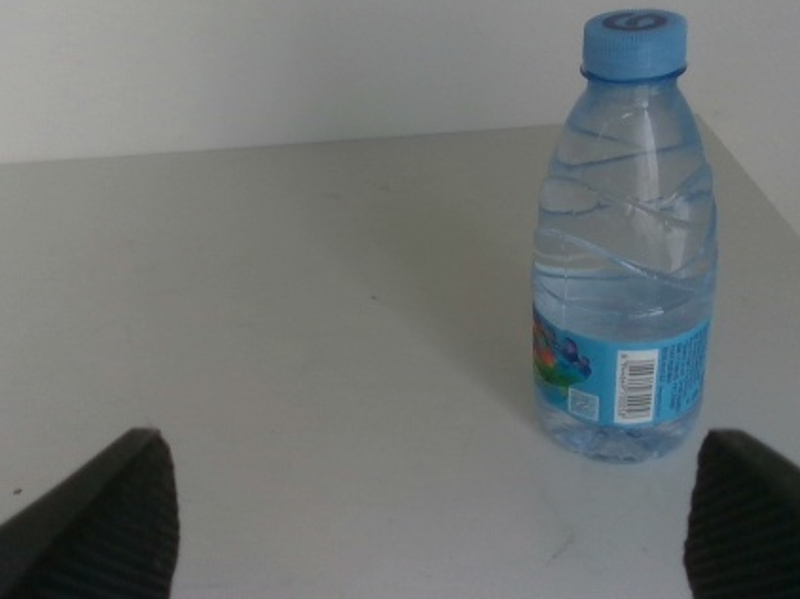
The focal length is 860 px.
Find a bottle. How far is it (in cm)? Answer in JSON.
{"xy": [624, 237], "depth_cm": 29.4}
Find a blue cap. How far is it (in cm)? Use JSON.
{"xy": [632, 36], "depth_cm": 26.3}
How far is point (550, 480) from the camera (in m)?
0.338
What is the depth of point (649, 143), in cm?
28.1
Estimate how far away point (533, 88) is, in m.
0.617
